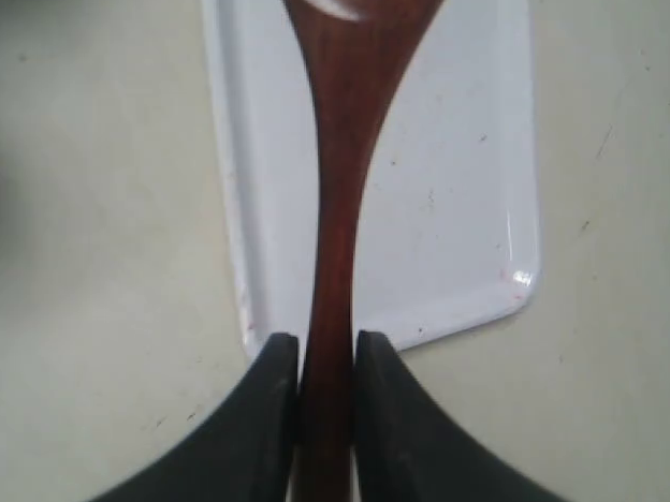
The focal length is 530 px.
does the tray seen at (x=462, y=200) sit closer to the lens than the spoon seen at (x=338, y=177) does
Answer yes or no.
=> No.
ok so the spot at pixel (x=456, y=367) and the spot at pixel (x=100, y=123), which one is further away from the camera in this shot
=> Checking the spot at pixel (x=456, y=367) against the spot at pixel (x=100, y=123), the farther from the camera turns out to be the spot at pixel (x=456, y=367).
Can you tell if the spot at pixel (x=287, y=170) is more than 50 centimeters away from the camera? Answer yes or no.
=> No.
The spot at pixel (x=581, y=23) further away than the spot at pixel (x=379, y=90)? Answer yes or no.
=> Yes.
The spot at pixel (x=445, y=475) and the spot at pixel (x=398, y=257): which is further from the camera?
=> In this photo, of the spot at pixel (x=445, y=475) and the spot at pixel (x=398, y=257), the more distant one is the spot at pixel (x=398, y=257).
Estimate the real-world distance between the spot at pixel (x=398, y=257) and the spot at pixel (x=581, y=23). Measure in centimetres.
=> The distance of the spot at pixel (x=398, y=257) from the spot at pixel (x=581, y=23) is about 19.8 centimeters.
